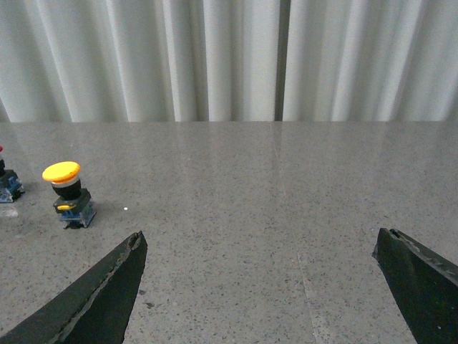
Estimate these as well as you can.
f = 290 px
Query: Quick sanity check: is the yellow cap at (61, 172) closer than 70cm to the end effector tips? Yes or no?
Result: Yes.
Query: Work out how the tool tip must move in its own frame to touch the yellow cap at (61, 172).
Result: Left 19.8cm; down 8.7cm; forward 20.1cm.
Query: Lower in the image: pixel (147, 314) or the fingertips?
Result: Pixel (147, 314).
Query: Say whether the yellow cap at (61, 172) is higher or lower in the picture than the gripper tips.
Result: Higher.
